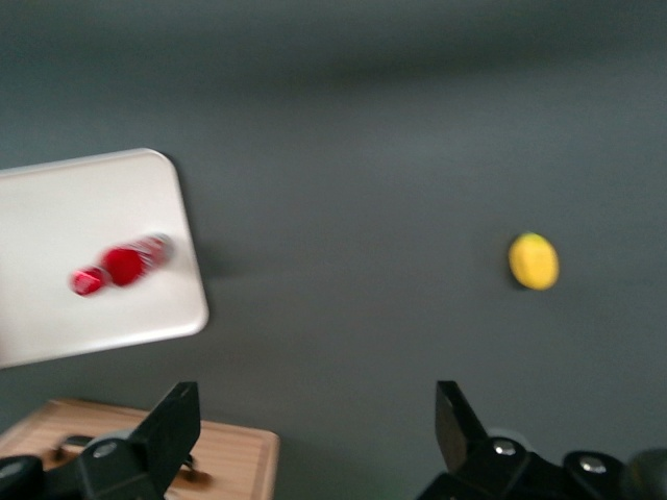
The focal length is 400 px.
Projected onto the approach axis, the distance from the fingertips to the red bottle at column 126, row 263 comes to 11.8 inches.
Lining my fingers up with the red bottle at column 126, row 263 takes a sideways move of 9.1 inches left.
